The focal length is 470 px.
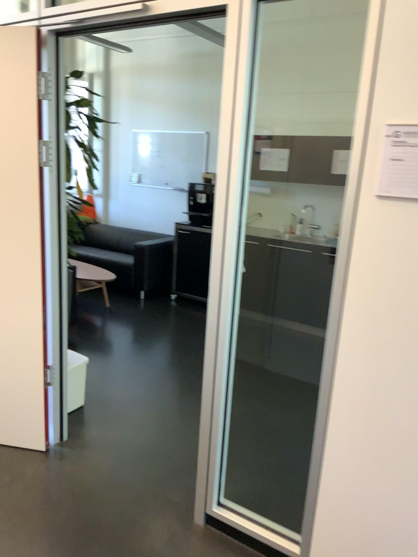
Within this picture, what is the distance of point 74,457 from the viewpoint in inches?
96.7

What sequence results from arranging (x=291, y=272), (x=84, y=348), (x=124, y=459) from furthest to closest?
(x=291, y=272), (x=84, y=348), (x=124, y=459)

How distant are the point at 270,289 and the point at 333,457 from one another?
301cm

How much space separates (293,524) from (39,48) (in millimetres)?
2427

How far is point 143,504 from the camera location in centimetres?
214

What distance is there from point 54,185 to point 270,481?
5.97 feet

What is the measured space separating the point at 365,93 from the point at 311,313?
328cm

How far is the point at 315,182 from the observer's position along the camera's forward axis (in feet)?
15.2

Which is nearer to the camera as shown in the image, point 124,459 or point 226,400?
point 226,400

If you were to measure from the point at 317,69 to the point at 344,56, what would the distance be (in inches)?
10.4

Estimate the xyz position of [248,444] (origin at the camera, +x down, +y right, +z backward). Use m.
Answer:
(0.99, 0.23, -2.68)

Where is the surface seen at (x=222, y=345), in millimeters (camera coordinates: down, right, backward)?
(297, 56, -1878)

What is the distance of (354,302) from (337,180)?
325 cm

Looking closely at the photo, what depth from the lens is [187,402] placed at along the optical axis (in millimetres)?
3062

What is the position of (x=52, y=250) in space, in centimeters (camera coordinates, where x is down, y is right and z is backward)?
(-11, -78, -232)

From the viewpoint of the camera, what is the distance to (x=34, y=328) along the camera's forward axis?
237 cm

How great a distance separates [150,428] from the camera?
275cm

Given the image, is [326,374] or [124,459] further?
[124,459]

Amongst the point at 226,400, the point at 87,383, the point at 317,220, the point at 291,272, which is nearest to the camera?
the point at 226,400

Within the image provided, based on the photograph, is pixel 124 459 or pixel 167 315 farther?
pixel 167 315

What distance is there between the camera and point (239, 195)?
173 cm

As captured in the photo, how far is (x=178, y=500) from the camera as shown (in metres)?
2.18

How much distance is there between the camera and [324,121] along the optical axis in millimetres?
4730
